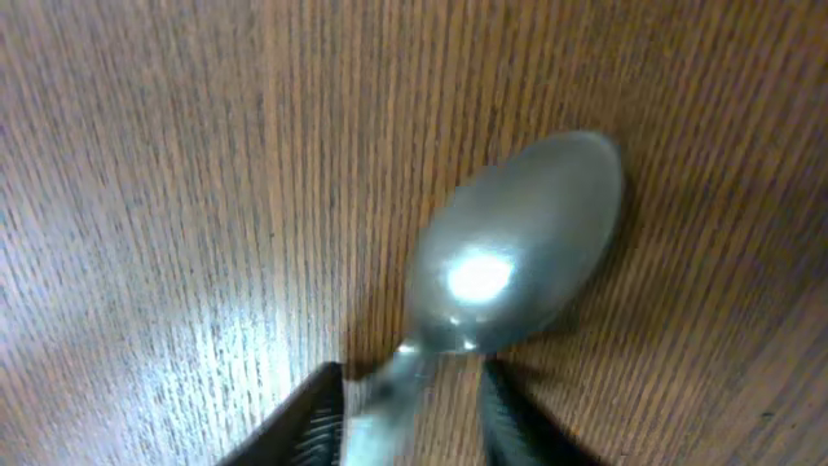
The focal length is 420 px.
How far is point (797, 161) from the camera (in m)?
0.074
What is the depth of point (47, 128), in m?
0.084
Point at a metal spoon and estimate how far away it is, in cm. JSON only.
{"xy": [515, 240], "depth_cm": 7.6}
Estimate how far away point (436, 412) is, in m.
0.104
